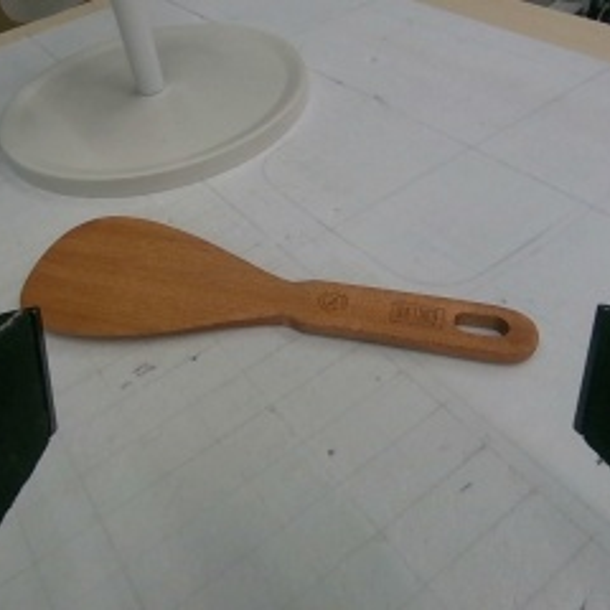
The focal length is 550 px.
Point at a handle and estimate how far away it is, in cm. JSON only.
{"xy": [451, 326], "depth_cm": 21.0}
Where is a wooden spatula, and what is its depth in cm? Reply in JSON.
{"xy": [128, 280], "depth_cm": 25.2}
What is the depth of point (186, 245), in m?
0.26
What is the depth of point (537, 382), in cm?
19.9
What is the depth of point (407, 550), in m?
0.17
